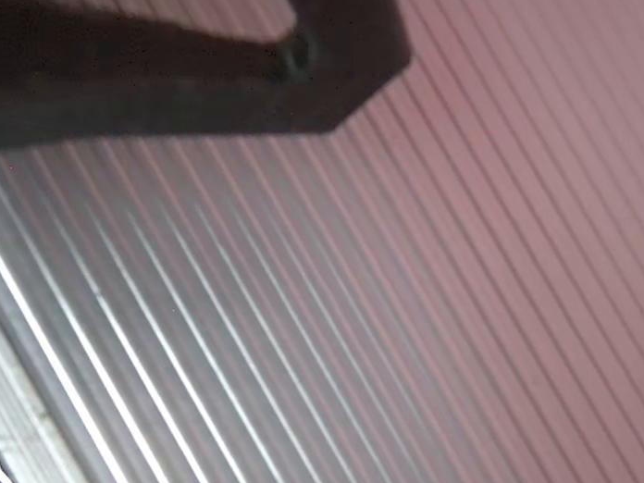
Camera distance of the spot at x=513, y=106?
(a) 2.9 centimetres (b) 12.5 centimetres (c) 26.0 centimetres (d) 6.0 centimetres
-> b
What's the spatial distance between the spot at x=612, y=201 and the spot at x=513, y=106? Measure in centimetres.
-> 2.6 centimetres
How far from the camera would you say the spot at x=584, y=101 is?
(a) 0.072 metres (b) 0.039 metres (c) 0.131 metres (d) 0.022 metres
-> c
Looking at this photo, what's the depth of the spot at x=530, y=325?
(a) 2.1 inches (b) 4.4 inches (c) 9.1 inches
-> b
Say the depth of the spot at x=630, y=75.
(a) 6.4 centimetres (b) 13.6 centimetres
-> b
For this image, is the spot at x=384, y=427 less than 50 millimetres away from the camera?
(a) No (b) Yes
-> a
